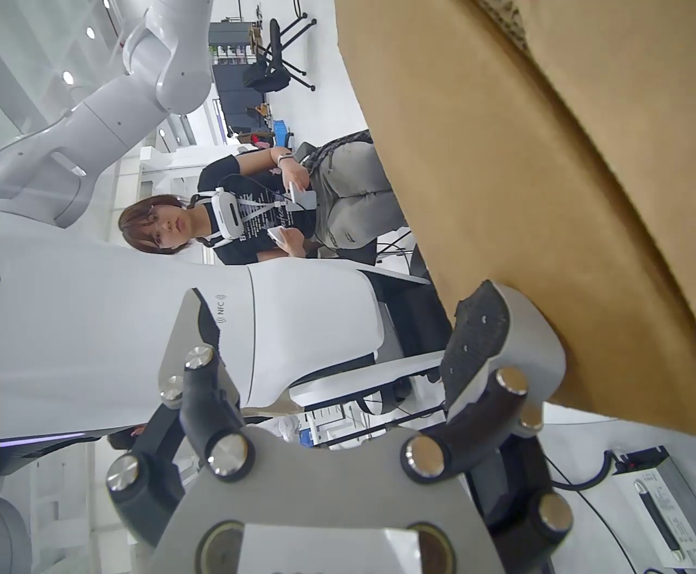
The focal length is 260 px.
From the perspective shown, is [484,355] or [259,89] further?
[259,89]

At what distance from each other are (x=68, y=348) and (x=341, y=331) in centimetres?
29.7

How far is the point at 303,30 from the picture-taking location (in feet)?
8.009

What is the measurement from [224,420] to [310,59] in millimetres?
3460

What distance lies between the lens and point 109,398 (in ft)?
0.859

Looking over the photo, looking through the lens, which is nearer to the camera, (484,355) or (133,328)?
(484,355)

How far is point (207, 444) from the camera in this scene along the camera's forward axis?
2.40 inches

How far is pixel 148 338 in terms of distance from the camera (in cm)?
28.7

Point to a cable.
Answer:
(598, 477)

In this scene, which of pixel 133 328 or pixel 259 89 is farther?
pixel 259 89

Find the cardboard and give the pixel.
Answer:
(516, 163)

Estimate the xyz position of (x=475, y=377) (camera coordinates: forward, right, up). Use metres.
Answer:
(0.073, 0.040, -0.029)

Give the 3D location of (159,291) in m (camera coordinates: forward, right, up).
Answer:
(0.312, -0.217, -0.016)

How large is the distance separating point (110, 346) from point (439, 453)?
0.337 m

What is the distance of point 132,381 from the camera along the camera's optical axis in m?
0.273

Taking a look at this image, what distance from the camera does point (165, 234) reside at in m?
0.828

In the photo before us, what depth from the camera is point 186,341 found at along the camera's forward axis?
9.0cm

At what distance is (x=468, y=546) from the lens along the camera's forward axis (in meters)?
0.045

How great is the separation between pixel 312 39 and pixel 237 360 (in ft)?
10.680
